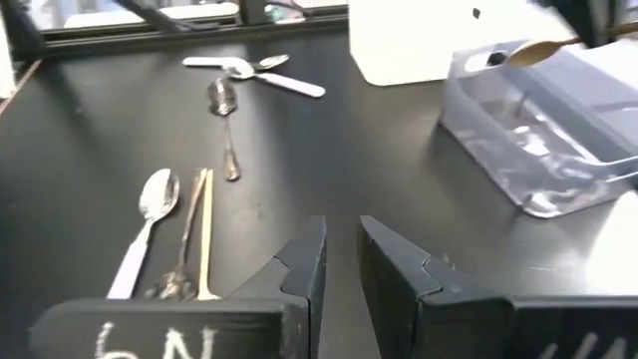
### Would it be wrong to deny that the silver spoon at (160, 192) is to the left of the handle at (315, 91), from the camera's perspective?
Yes

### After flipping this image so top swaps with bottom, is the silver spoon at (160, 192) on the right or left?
Left

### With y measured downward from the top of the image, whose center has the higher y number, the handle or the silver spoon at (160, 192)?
The silver spoon

